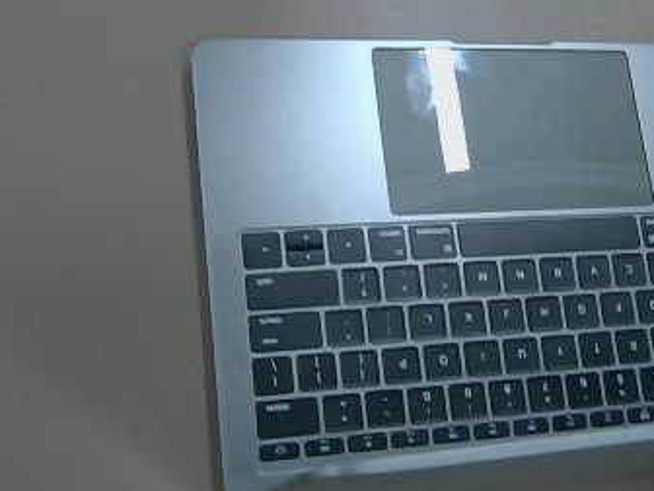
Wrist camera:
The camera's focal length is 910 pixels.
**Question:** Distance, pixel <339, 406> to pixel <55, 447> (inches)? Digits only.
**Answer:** 4.6

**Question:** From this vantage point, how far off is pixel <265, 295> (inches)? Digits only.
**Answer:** 15.5

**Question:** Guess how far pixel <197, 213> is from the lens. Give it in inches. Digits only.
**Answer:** 16.0

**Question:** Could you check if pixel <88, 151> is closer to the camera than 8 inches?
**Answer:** no

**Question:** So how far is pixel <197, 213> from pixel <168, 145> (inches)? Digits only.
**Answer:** 1.3

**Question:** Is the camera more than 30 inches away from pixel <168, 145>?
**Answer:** no

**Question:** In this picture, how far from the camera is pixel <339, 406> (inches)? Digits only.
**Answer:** 15.2

